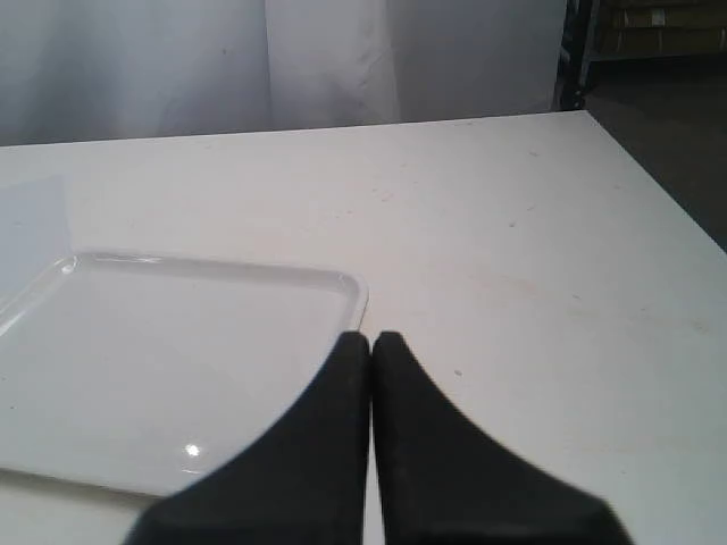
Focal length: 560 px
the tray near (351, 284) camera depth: 0.424 m.
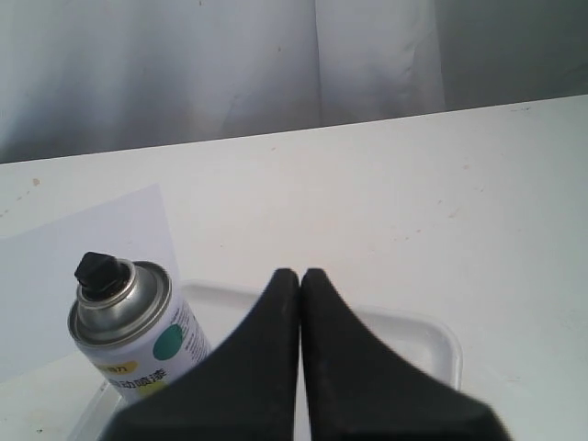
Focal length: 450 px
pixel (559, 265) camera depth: 0.386 m.
